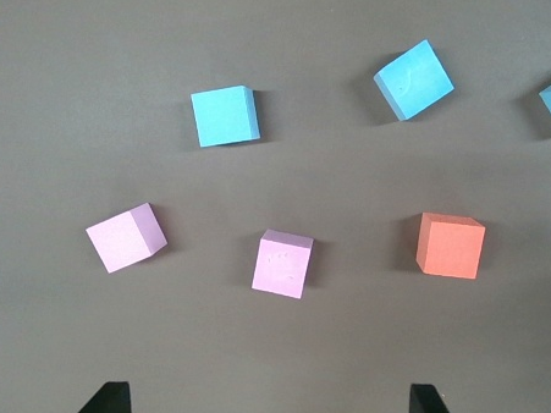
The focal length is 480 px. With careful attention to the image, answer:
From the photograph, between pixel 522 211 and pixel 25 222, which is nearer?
pixel 522 211

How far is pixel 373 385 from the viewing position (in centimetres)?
62.9

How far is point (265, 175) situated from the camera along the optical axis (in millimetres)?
600

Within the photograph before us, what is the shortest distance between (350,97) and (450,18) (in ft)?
0.468

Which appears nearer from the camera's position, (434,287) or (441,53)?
(441,53)

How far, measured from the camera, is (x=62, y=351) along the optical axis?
2.215 feet

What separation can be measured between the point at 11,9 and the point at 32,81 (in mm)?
86

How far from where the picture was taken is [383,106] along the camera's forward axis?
1.868 ft

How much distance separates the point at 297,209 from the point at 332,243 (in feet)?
0.207

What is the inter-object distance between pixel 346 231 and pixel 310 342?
6.32 inches

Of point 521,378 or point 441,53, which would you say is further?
point 521,378

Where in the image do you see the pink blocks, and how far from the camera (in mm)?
(126, 238), 572 mm

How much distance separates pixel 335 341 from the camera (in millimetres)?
625

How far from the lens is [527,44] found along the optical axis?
53.9 cm

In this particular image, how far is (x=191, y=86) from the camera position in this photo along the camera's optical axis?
0.593m

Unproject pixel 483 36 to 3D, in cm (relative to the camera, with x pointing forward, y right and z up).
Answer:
(54.3, 24.0, 19.7)

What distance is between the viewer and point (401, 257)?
0.596m

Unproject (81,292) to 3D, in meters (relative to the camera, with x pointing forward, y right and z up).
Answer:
(0.656, -0.266, -0.119)
